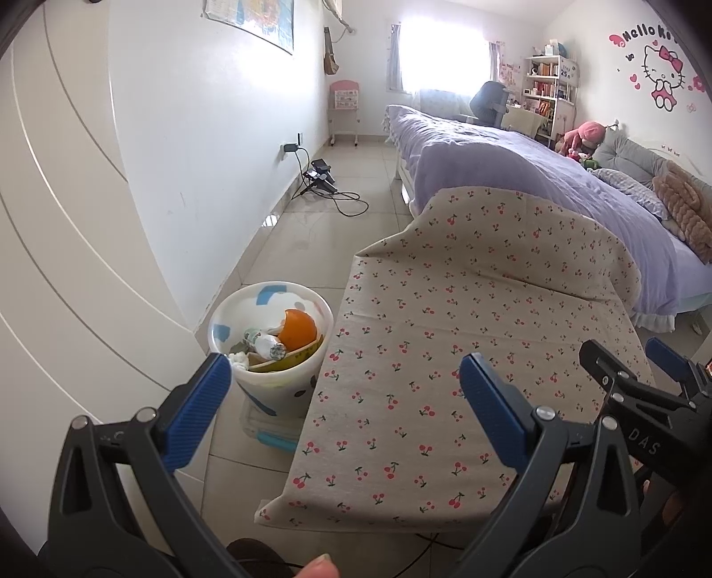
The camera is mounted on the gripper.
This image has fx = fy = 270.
From the viewpoint of this photo, pixel column 457, row 469 is 8.1 inches away.
From the viewpoint of this photo, pixel column 539, row 146 is 42.9 inches away.
From the viewpoint of this photo, pixel column 389, row 474 is 8.3 inches away.
From the viewpoint of this photo, pixel column 535, row 352 is 12.1 inches away.
